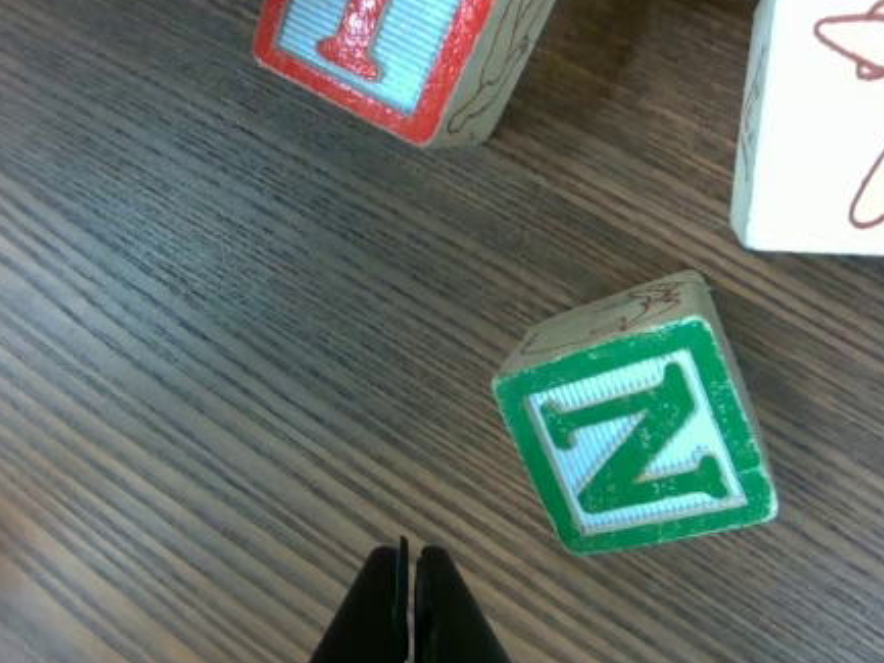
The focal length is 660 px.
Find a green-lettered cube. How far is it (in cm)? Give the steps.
Position in the image: (617, 384)
Endpoints: (527, 468), (744, 388)
Size in the image = √((744 - 527)² + (468 - 388)²) = 231 px
True size ≈ 3.0 cm
Distance from the camera = focal length · true size / size in the image = 660 · 3.0 / 231 = 8.6 cm
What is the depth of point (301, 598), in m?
0.161
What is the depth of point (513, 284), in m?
0.119
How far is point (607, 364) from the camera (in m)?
0.087
